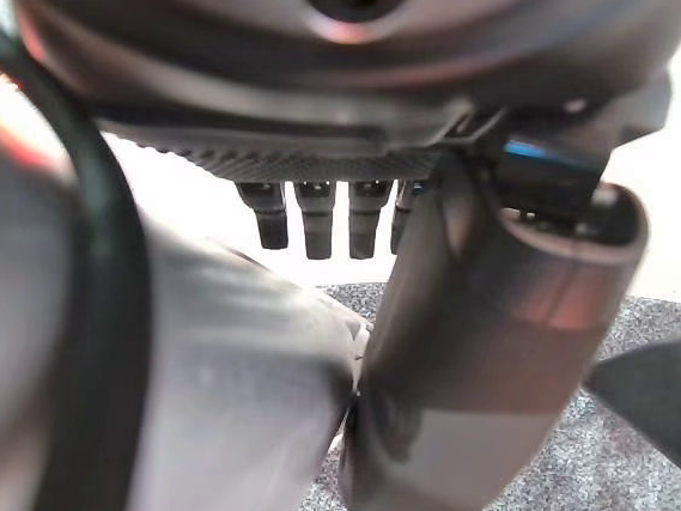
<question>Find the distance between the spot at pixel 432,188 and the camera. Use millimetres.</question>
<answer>71 millimeters</answer>
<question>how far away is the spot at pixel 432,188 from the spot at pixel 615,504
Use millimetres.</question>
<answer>599 millimeters</answer>
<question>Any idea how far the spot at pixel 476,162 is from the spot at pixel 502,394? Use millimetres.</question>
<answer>43 millimeters</answer>
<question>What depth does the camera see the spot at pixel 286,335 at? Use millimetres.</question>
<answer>90 millimeters</answer>
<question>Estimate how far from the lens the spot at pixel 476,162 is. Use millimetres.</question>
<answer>62 millimeters</answer>
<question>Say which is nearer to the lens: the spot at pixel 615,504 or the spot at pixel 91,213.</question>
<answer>the spot at pixel 91,213</answer>
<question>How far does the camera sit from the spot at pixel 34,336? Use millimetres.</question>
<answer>61 millimeters</answer>
